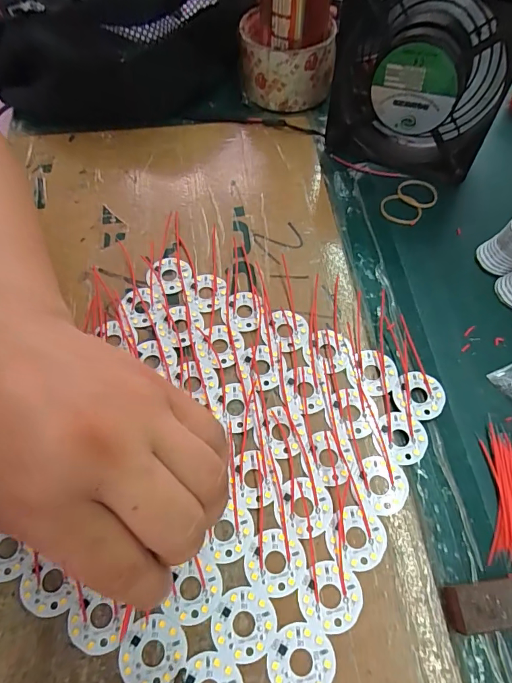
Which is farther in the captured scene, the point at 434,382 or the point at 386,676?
the point at 434,382

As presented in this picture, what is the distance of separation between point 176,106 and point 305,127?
0.378ft

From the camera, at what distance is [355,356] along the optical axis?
0.263 metres

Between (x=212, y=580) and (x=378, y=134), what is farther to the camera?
(x=378, y=134)

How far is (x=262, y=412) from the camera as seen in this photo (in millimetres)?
243

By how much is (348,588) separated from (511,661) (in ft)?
0.266

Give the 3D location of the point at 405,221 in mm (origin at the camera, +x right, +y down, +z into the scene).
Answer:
(117, -91, 325)

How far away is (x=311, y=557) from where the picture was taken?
0.203 m

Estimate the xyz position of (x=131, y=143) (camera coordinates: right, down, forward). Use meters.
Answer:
(-0.105, -0.167, 0.373)

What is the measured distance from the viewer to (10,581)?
0.204 m

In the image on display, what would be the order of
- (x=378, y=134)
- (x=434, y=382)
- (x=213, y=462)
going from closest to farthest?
(x=213, y=462) < (x=434, y=382) < (x=378, y=134)

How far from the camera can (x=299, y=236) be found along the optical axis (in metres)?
0.316

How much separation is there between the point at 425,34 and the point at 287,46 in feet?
0.387

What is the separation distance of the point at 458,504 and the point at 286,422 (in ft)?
0.342

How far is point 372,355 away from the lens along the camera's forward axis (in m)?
0.261

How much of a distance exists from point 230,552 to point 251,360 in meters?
0.111

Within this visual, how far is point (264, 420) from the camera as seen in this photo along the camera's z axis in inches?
9.48

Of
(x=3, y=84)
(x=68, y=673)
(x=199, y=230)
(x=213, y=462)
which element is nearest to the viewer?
(x=213, y=462)

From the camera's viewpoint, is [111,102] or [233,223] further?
[111,102]

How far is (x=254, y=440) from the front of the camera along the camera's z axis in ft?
0.775

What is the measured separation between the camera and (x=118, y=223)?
0.325m

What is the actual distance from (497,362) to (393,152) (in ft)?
0.636

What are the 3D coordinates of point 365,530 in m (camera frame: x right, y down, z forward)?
(0.058, 0.099, 0.209)
